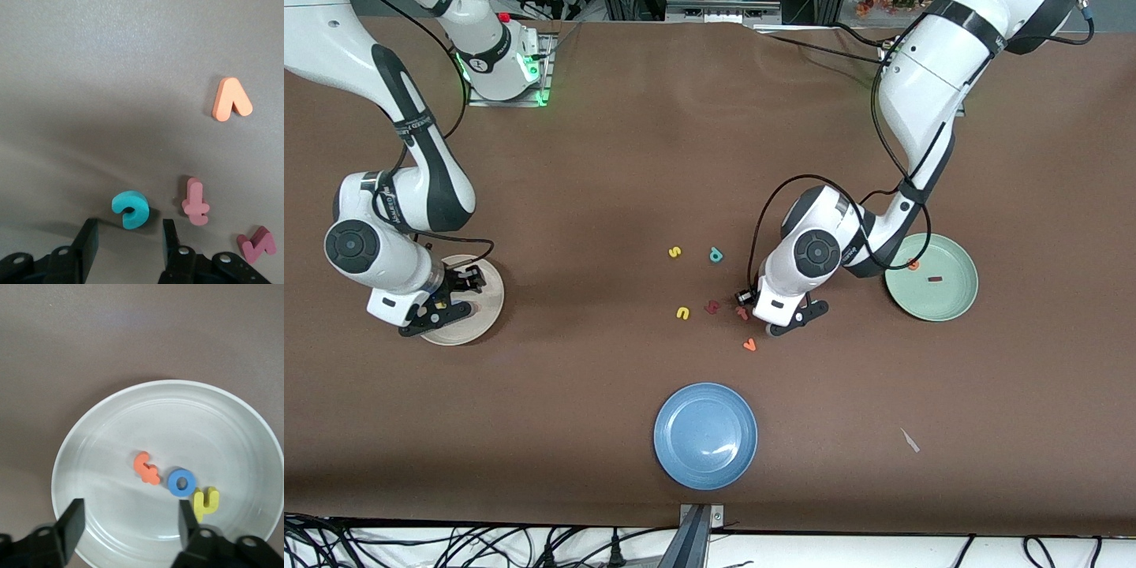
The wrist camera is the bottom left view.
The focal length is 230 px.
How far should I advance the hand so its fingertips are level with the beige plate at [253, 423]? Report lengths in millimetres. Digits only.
25
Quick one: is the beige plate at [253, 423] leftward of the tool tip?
no
